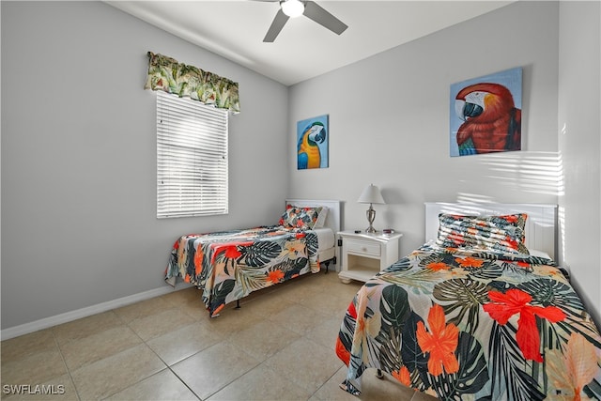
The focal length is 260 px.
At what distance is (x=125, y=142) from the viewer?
2666mm

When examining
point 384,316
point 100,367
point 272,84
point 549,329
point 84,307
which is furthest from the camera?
point 272,84

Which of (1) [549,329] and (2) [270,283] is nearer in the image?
(1) [549,329]

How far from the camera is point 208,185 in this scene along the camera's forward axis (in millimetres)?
3395

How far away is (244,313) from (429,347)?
5.58 feet

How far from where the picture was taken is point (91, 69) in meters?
2.45

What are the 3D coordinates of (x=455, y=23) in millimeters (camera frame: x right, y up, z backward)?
(1658, 1893, -2818)

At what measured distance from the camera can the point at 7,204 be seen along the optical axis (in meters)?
2.06

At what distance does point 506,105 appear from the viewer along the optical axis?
2.54 metres

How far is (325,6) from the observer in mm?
2547

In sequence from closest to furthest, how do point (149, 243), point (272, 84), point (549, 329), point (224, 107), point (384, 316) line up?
point (549, 329)
point (384, 316)
point (149, 243)
point (224, 107)
point (272, 84)

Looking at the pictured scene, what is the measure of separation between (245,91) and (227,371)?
11.1ft

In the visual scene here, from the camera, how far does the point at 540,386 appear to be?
103 cm

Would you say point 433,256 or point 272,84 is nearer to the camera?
point 433,256

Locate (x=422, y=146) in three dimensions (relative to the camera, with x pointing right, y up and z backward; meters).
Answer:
(1.41, 0.62, -3.07)

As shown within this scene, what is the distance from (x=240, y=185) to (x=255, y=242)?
4.16 feet

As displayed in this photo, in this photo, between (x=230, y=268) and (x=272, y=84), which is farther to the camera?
(x=272, y=84)

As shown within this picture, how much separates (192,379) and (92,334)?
3.69ft

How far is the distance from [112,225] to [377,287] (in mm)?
2534

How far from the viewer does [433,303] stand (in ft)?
4.31

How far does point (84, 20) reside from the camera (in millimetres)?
2404

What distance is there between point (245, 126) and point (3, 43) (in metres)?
2.32

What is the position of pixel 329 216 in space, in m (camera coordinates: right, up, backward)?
(0.42, -0.23, -3.87)
